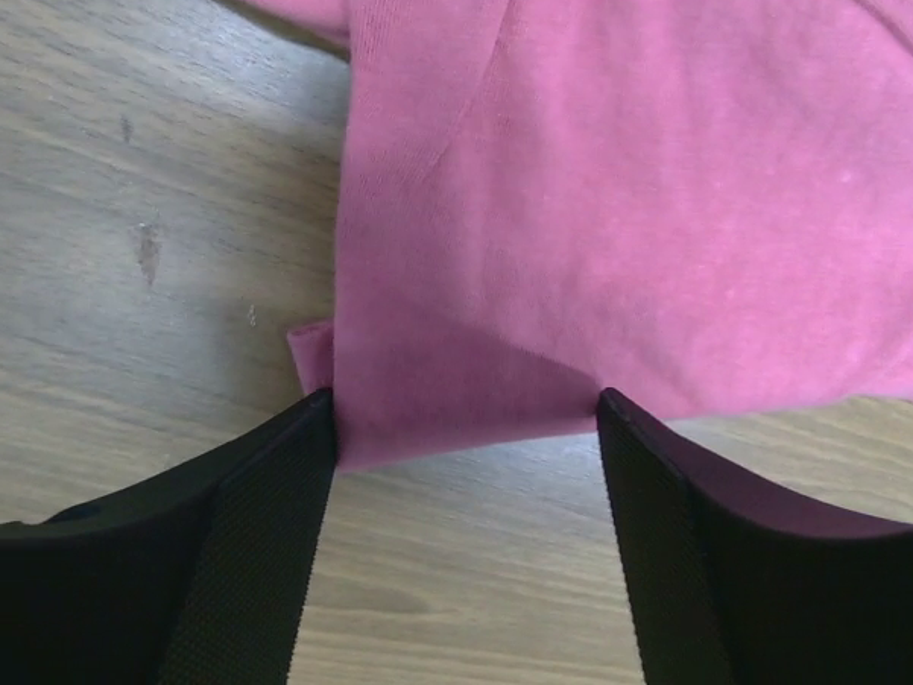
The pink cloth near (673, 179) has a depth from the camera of 15 cm.
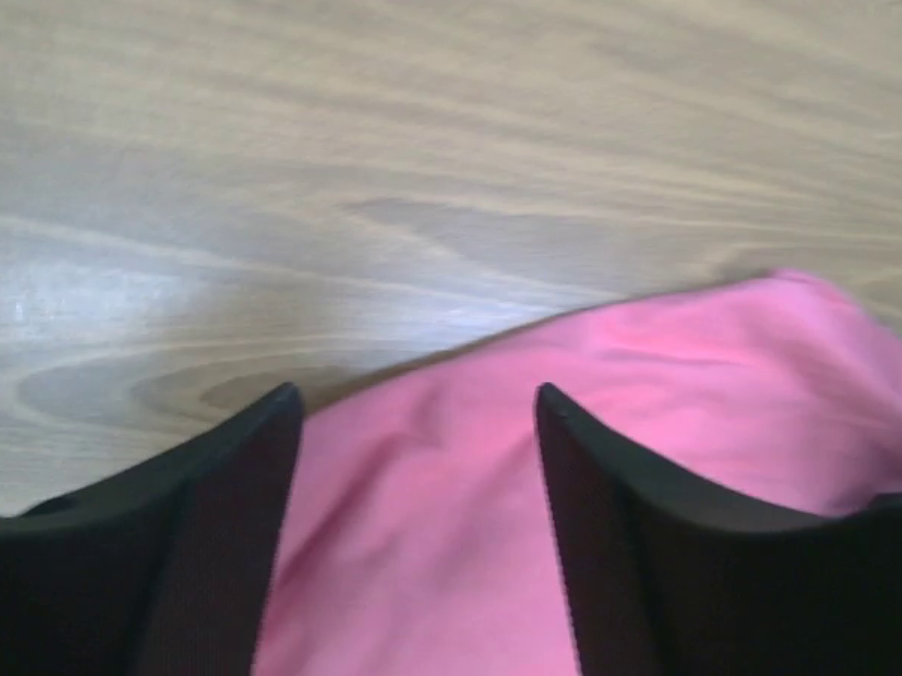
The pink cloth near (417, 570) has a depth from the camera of 24 cm.
